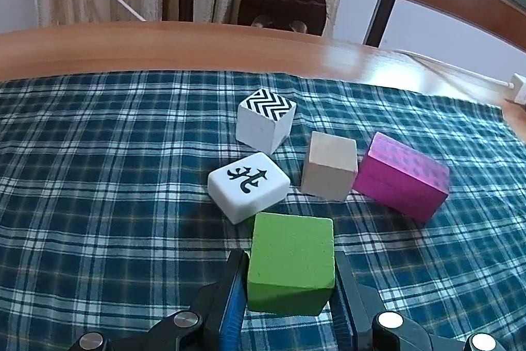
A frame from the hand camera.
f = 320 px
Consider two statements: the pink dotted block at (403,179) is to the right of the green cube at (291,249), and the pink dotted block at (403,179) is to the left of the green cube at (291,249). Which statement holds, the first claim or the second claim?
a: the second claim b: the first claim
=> b
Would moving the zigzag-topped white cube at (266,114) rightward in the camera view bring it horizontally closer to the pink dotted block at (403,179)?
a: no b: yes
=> b
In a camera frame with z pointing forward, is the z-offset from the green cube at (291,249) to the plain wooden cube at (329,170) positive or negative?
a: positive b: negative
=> a
